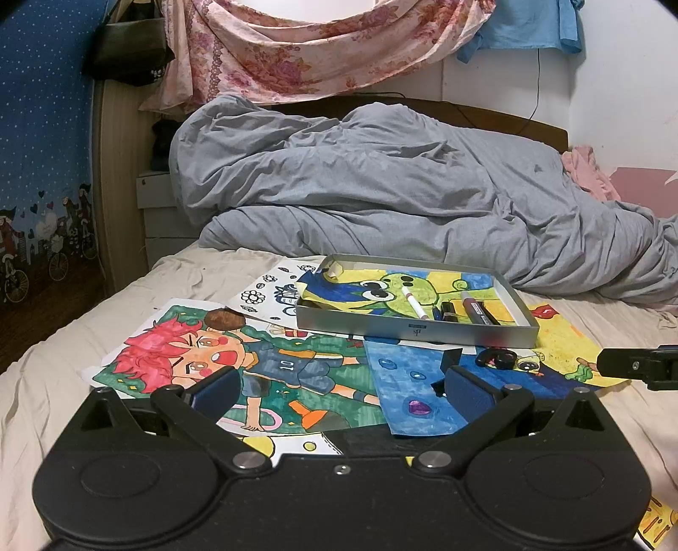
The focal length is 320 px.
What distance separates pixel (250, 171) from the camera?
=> 29.5 in.
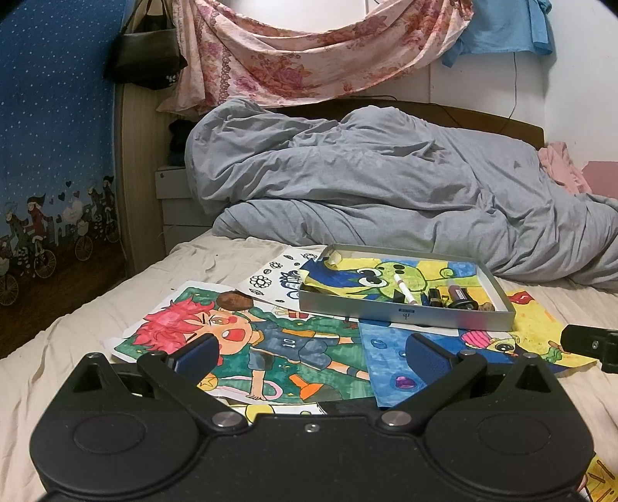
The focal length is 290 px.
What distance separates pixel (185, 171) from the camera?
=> 43.0 in.
